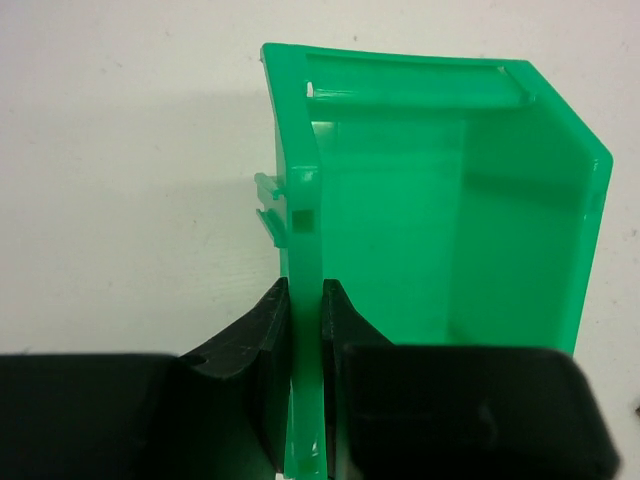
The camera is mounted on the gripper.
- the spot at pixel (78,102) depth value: 31.3 cm
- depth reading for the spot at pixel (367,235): 22.3 cm
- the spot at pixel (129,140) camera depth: 30.9 cm
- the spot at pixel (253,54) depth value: 32.3 cm
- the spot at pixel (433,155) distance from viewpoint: 22.3 cm
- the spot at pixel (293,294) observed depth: 13.1 cm
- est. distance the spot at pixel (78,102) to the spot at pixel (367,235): 26.6 cm
